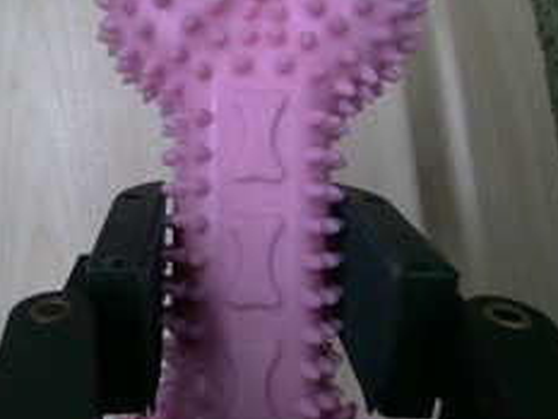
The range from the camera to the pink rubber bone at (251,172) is 0.073 m.
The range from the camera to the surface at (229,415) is 0.072 m.
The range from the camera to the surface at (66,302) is 0.065 m.
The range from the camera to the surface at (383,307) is 0.075 m.
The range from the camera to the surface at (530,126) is 0.176 m.
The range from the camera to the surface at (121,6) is 0.073 m.
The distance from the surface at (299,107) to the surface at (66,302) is 0.041 m.
